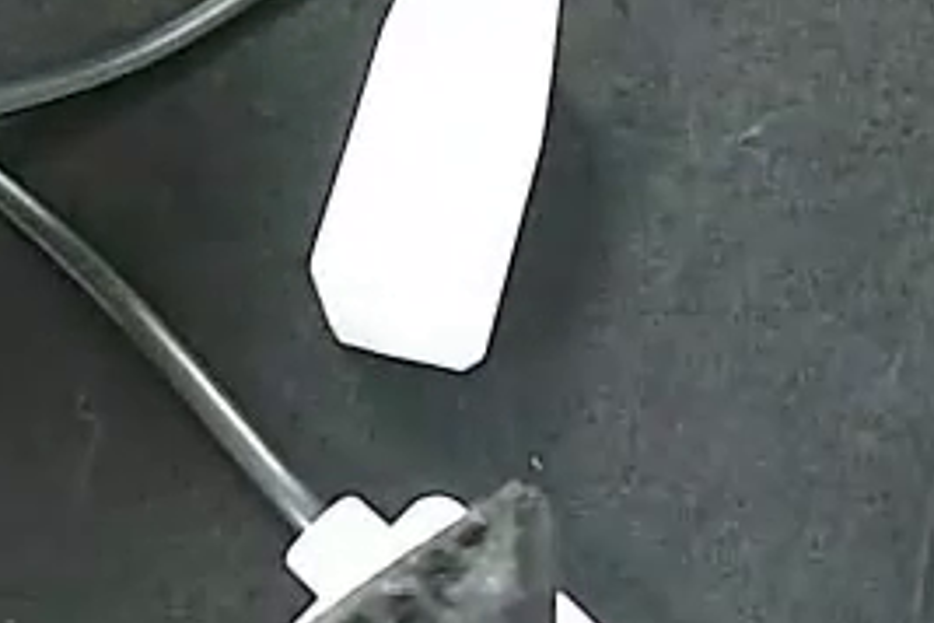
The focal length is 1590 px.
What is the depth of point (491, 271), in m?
0.192
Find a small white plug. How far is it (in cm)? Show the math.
Location: (449, 124)
Endpoints: (359, 116), (538, 165)
Apparent span = √((538 - 359)² + (165 - 116)²) = 186 px
Actual span ≈ 2.3 cm
Distance = focal length × actual span / apparent span = 1590 × 2.3 / 186 = 19.7 cm
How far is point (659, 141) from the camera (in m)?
0.221
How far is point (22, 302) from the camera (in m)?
0.208
